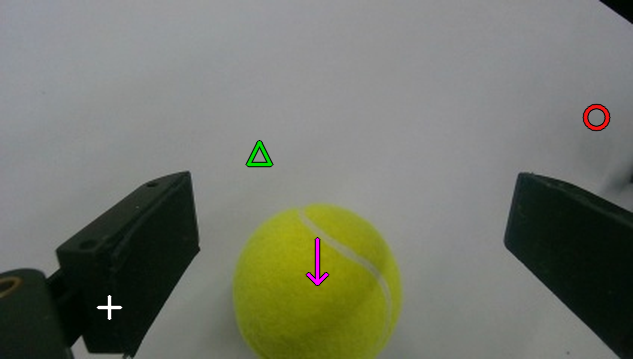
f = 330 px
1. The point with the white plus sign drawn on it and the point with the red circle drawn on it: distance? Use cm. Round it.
That's roughly 35 centimeters.
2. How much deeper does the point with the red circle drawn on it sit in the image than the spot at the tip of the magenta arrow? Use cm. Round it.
The point with the red circle drawn on it is farther by 16 centimeters.
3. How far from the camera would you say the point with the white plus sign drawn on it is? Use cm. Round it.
6 centimeters.
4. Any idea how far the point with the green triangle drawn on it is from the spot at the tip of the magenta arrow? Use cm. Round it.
Best guess: 10 centimeters.
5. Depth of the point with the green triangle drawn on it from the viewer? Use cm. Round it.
19 centimeters, roughly.
